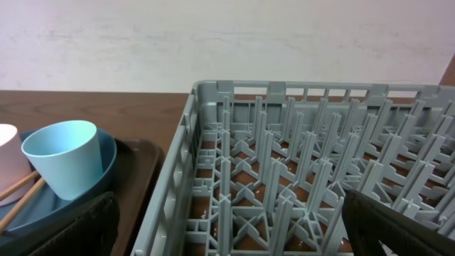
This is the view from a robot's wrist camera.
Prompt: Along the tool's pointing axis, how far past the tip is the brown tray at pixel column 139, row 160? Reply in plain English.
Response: Roughly 24.3 cm.

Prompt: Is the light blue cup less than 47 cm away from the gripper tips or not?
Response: yes

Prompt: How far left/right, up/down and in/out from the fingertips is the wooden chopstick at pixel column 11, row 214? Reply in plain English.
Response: 24.0 cm to the left, 12.4 cm down and 11.9 cm forward to reach the wooden chopstick at pixel column 11, row 214.

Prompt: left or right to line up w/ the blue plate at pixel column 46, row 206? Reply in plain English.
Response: The answer is left.

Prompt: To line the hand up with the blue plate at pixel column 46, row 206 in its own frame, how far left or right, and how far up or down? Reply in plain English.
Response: The sideways and vertical offset from the gripper's axis to the blue plate at pixel column 46, row 206 is 22.5 cm to the left and 13.9 cm down.

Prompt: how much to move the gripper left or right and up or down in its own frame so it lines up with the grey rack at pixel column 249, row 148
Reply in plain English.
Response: The sideways and vertical offset from the gripper's axis to the grey rack at pixel column 249, row 148 is 3.7 cm to the right and 12.0 cm down.

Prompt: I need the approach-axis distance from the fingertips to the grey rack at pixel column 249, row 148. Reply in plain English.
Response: Roughly 25.9 cm.

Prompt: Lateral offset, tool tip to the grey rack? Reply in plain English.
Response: About 3.7 cm to the right, I think.

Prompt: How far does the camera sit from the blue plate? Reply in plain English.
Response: Looks like 28.6 cm.

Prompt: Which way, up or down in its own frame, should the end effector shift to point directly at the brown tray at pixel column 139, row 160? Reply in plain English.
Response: To aim directly at the brown tray at pixel column 139, row 160, the end effector must shift, in its own frame, down.

